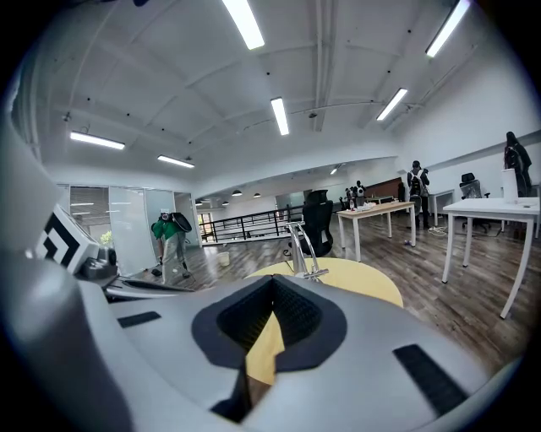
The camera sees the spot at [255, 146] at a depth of 4.33 metres.
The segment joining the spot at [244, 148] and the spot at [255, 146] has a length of 0.44 metres.
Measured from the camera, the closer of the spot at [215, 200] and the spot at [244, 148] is the spot at [244, 148].
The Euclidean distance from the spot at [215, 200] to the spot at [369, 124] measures 6.97 metres.
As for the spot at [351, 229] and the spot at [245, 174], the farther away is the spot at [245, 174].
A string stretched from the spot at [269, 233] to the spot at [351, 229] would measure 2.82 metres.
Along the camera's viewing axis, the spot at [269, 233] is 4.75 metres out.
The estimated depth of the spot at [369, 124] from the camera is 3.22 metres.
